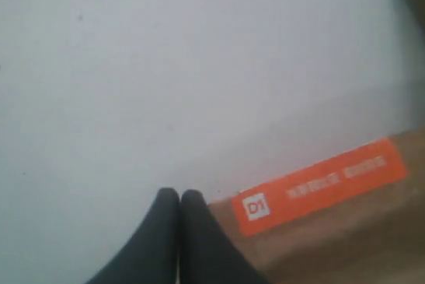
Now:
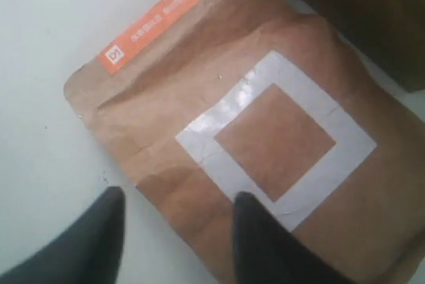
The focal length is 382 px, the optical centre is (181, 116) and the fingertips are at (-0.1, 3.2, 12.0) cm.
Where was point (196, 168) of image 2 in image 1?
out of view
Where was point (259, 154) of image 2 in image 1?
out of view
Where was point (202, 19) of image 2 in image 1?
[396, 209]
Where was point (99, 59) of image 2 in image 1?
[232, 203]
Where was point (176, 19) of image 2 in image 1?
[360, 193]
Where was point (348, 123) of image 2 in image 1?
out of view
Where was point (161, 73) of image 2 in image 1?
[312, 267]
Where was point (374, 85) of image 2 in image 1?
out of view
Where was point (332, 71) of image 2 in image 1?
out of view
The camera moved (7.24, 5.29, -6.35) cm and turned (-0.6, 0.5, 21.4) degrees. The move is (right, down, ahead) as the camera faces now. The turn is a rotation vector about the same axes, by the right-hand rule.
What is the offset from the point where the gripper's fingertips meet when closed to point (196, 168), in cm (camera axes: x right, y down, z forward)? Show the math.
In image 1: out of view, so can't triangulate
Estimated depth ≈ 17.2 cm
Right of the camera = (x - centre x) * depth / focal length = (196 - 181) * 17.2 / 382 = 0.7 cm
Down from the camera = (y - centre y) * depth / focal length = (168 - 116) * 17.2 / 382 = 2.3 cm
From the fingertips = (right, down, depth) - fingertips = (0.7, 2.3, 17.2) - (-0.1, 3.2, 12.0) = (0.8, -0.9, 5.2) cm
Would closing now pinch that exact spot? no
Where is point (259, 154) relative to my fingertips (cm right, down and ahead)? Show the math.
In image 1: out of view, so can't triangulate
Estimated depth ≈ 17.0 cm
Right of the camera = (x - centre x) * depth / focal length = (259 - 181) * 17.0 / 382 = 3.5 cm
Down from the camera = (y - centre y) * depth / focal length = (154 - 116) * 17.0 / 382 = 1.7 cm
From the fingertips = (right, down, depth) - fingertips = (3.5, 1.7, 17.0) - (-0.1, 3.2, 12.0) = (3.6, -1.5, 5.0) cm
Would closing now pinch that exact spot? no
